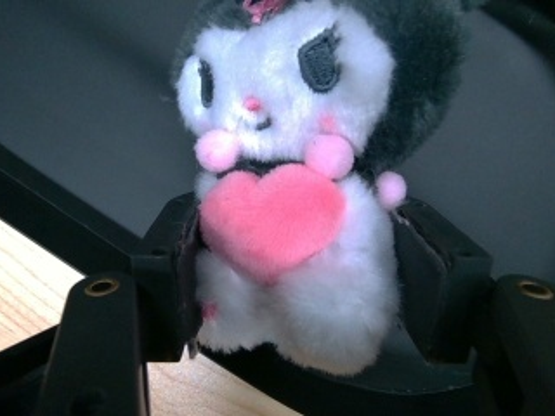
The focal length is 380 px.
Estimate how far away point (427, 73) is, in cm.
7.0
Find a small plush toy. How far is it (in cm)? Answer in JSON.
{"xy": [316, 78], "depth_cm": 7.2}
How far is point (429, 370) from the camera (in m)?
0.134
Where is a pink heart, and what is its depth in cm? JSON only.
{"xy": [269, 215], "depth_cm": 7.5}
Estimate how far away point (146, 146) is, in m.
0.140
